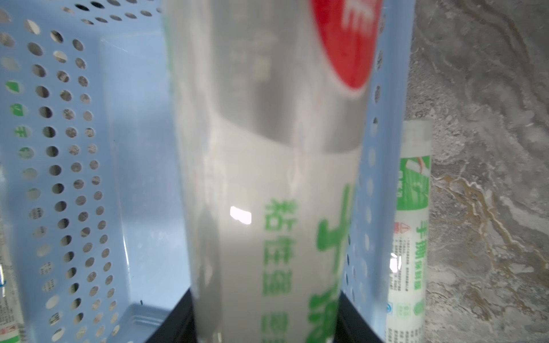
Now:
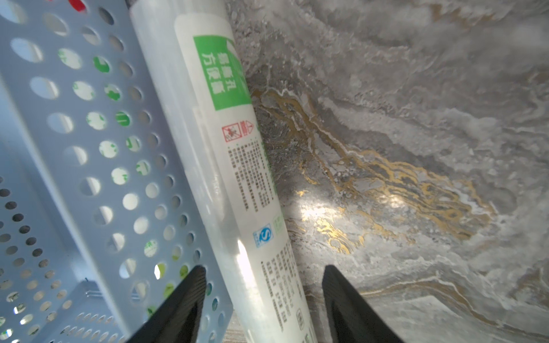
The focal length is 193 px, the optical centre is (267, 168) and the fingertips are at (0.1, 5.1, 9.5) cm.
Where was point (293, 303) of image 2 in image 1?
out of view
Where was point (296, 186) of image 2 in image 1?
[457, 257]
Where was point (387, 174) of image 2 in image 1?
[540, 264]
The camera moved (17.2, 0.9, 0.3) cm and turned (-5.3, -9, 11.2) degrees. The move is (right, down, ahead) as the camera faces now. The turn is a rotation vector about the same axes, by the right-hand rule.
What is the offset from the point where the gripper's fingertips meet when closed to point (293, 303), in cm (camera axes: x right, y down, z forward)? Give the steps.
Match in image 1: out of view, so can't triangulate
Depth by eye ≈ 12.6 cm
Right of the camera ≈ 1.7 cm
Down from the camera ≈ 8.3 cm
From the fingertips = (right, down, depth) - fingertips = (1.7, 8.3, 12.6) - (0.1, 5.1, 9.5) = (1.6, 3.2, 3.1) cm
Between the fingers? no
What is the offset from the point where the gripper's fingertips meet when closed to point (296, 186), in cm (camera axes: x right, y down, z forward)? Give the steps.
Match in image 1: (457, 257)
Lens distortion: small
With the camera's turn undone = (457, 257) rotated by (5.3, 9, -11.2) degrees = (536, 204)
Parallax in x = 536 - 296 = 240 px
Pixels from centre = 536 - 267 = 269 px
Depth = (focal length × move right - pixels from centre × move ahead) / parallax = (193 × 17.2 - 269 × 0.3) / 240 = (3319.6 - 80.7) / 240 = 3238.9 / 240 = 13.5 cm
Right of the camera ≈ 2.1 cm
Down from the camera ≈ 1.1 cm
From the fingertips = (right, down, depth) - fingertips = (2.1, 1.1, 13.5) - (0.1, 5.1, 9.5) = (2.0, -4.0, 4.0) cm
Between the fingers? no
